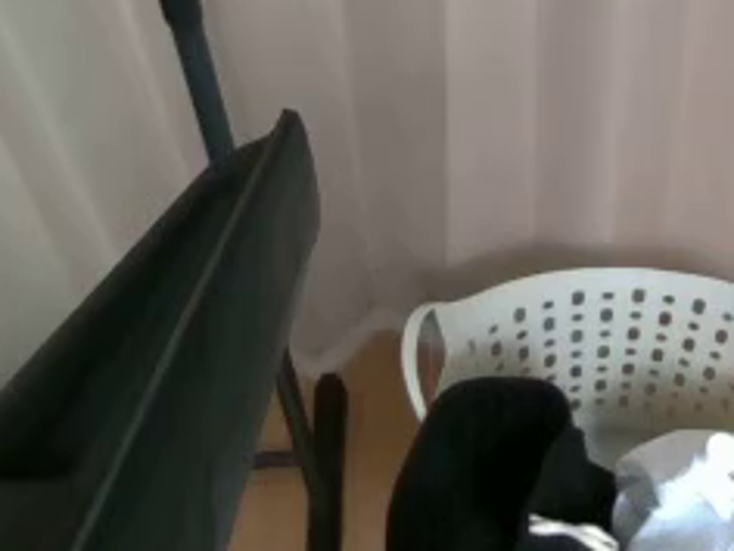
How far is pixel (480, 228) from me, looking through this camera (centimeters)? About 132.3 centimeters
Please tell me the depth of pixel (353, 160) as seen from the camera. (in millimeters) About 1269 millimeters
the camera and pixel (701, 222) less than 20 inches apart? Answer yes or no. No
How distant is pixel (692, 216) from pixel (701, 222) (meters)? About 0.018 meters
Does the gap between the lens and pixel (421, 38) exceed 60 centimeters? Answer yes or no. Yes
